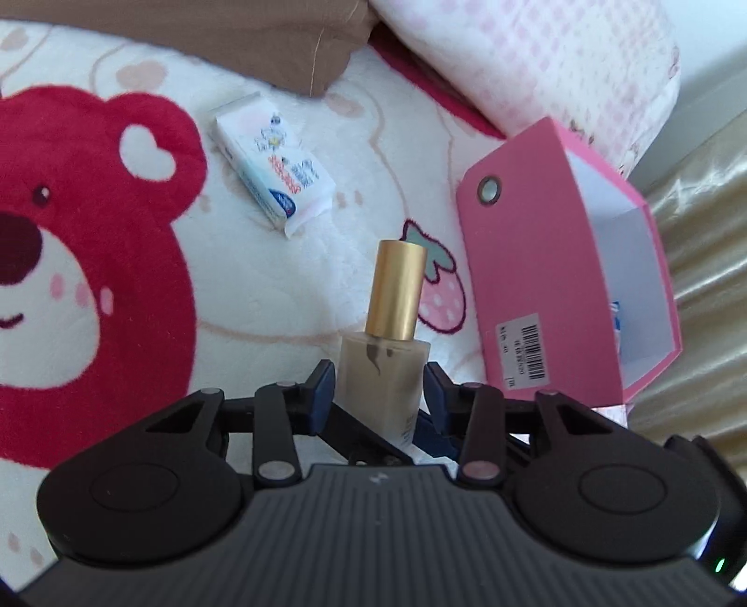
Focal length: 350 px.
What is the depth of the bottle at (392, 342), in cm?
15.6
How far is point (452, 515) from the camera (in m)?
0.049
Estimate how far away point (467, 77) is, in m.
0.272
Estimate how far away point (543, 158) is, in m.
0.212
